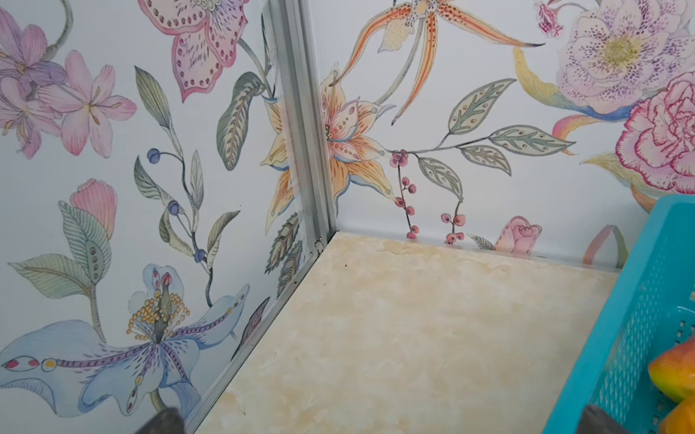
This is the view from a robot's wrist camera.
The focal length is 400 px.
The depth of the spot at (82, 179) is 30.6 cm.
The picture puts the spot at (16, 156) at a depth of 26.9 cm.
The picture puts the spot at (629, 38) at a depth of 35.1 cm.
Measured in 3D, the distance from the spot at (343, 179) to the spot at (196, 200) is 21.2 cm.
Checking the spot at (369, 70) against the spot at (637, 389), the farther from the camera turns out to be the spot at (369, 70).
